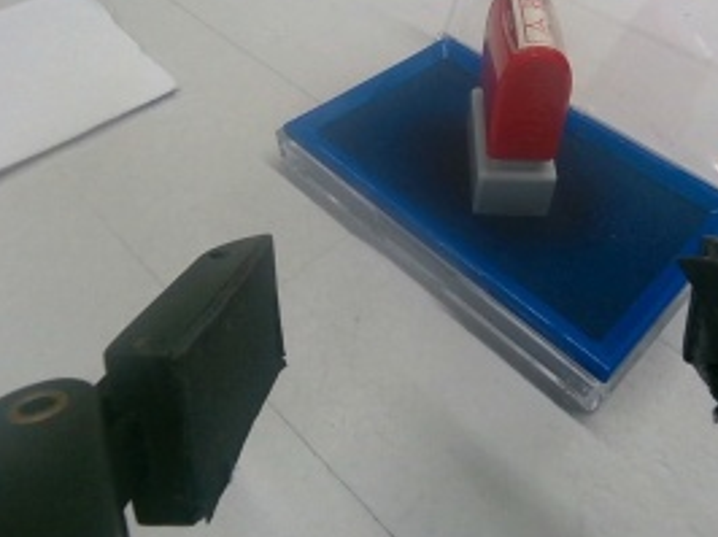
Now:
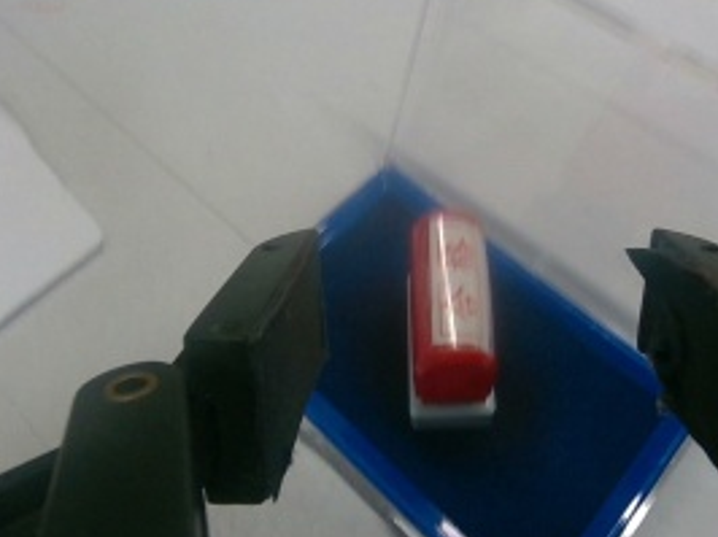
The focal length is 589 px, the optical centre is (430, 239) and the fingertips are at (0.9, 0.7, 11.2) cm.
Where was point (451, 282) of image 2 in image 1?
[531, 17]
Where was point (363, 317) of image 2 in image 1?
[424, 142]
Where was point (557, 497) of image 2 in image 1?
[613, 270]
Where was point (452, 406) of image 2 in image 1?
[518, 166]
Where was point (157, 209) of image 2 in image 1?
[228, 70]
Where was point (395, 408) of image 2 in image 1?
[458, 201]
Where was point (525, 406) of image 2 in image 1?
[579, 200]
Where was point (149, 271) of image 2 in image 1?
[219, 111]
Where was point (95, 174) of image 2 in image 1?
[172, 44]
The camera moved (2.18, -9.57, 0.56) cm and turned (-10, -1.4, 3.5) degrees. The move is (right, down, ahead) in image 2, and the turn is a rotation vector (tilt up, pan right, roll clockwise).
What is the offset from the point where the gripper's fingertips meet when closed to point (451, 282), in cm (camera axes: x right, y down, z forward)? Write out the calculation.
Same point in image 1: (531, 17)
Lens distortion: small
With the camera's turn undone = (531, 17) rotated by (10, 1.4, -3.5) degrees = (537, -118)
Disparity in y = -118 - 282 = -400 px
Pixels from centre = -118 - 239 = -357 px
Depth = (focal length * move down - pixels from centre * move ahead) / disparity = (589 * (-9.57) - (-357) * 0.56) / (-400) = (-5636.73 - (-199.92)) / (-400) = -5436.81 / (-400) = 13.6 cm
Right of the camera = (x - centre x) * depth / focal length = (451 - 430) * 13.6 / 589 = 0.5 cm
Down from the camera = (y - centre y) * depth / focal length = (282 - 239) * 13.6 / 589 = 1.0 cm
Offset = (right, down, depth) - fingertips = (0.5, 1.0, 13.6) - (0.9, 0.7, 11.2) = (-0.4, 0.3, 2.4) cm
Between the fingers? no
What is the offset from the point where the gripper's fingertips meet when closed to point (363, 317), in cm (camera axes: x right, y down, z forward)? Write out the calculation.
Same point in image 1: (424, 142)
Lens distortion: small
With the camera's turn undone = (424, 142) rotated by (10, 1.4, -3.5) degrees = (429, 32)
Disparity in y = 32 - 317 = -285 px
Pixels from centre = 32 - 239 = -207 px
Depth = (focal length * move down - pixels from centre * move ahead) / disparity = (589 * (-9.57) - (-207) * 0.56) / (-285) = (-5636.73 - (-115.92)) / (-285) = -5520.81 / (-285) = 19.4 cm
Right of the camera = (x - centre x) * depth / focal length = (363 - 430) * 19.4 / 589 = -2.2 cm
Down from the camera = (y - centre y) * depth / focal length = (317 - 239) * 19.4 / 589 = 2.6 cm
Offset = (right, down, depth) - fingertips = (-2.2, 2.6, 19.4) - (0.9, 0.7, 11.2) = (-3.1, 1.9, 8.2) cm
Between the fingers? no
